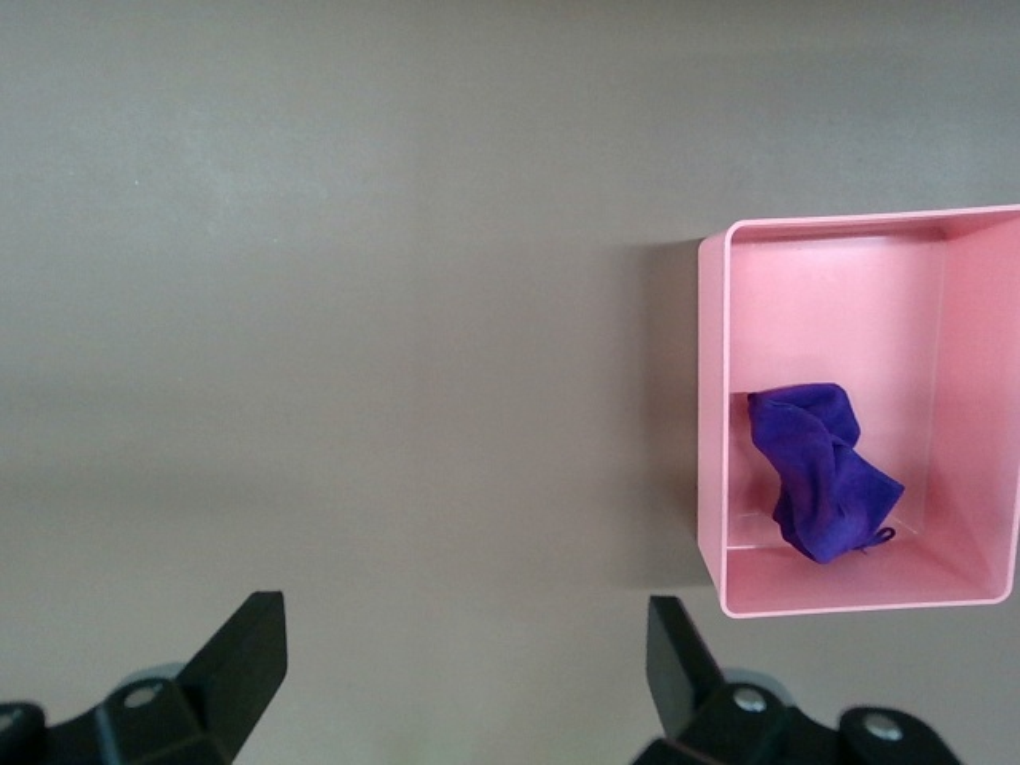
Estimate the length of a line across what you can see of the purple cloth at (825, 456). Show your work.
Real span ≈ 14.7 cm
Endpoints: (806, 384), (850, 549)
Apparent span = √((850 - 806)² + (549 - 384)²) = 171 px
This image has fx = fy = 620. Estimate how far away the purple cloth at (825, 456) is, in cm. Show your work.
Depth = focal length · real span / apparent span = 620 · 14.7 / 171 = 53.3 cm
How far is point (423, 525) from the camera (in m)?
0.60
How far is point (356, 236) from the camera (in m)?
0.54
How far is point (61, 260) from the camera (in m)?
0.55
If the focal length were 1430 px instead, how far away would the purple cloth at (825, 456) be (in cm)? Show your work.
Depth = focal length · real span / apparent span = 1430 · 14.7 / 171 = 122.9 cm
